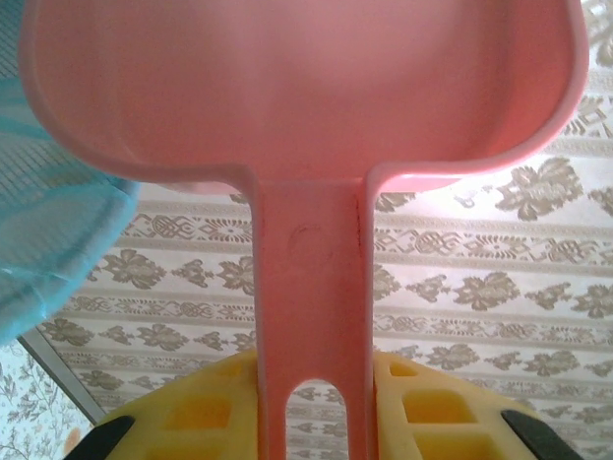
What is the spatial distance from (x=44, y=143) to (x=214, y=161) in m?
0.097

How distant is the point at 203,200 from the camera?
372 mm

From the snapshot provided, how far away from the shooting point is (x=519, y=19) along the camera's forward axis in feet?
0.349

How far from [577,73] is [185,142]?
0.104 meters

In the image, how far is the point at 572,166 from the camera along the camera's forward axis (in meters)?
0.320

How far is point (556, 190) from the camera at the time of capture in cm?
33.6

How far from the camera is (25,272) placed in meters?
0.123

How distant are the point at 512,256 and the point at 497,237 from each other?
0.114ft

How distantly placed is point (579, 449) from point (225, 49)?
920mm

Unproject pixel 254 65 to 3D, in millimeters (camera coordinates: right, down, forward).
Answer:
(-16, -50, 117)

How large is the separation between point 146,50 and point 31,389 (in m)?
0.569

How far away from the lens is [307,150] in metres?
0.117

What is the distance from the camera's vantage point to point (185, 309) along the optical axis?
49.1 centimetres

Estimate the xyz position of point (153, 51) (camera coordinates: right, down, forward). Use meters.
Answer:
(-0.046, -0.054, 0.115)

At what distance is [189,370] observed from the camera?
1.966 ft

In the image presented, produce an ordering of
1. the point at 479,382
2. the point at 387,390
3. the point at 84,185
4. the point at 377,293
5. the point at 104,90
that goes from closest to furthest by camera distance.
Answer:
the point at 387,390 < the point at 104,90 < the point at 84,185 < the point at 377,293 < the point at 479,382

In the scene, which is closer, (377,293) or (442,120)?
(442,120)

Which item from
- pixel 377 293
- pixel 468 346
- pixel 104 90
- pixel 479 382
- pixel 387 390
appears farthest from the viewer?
pixel 479 382

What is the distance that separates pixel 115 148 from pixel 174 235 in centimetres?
31.3

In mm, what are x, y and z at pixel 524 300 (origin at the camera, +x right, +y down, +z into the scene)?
(252, 82, 437)

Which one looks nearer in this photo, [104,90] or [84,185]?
[104,90]

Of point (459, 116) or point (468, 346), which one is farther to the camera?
point (468, 346)

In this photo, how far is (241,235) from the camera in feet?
1.317
